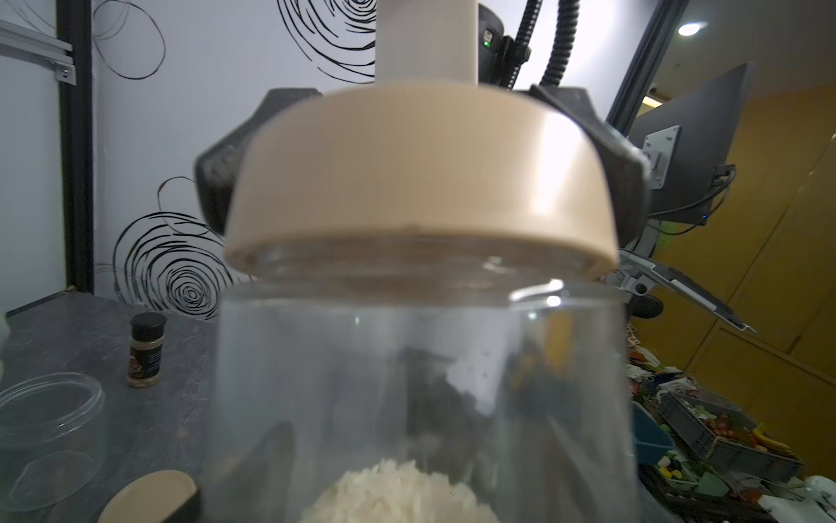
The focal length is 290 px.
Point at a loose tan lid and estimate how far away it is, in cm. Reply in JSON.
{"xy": [149, 498], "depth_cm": 32.6}
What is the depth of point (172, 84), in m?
0.55
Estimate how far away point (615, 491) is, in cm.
6.4
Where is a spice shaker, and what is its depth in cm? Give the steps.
Position in the image: (146, 349)
Edges: (144, 386), (148, 312)
Apparent size = √((148 − 144)² + (386 − 312)²) = 74 px
Real size ≈ 11.4 cm
Depth = focal length × real size / apparent size = 290 × 11.4 / 74 = 44.7 cm
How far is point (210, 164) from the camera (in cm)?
6.6
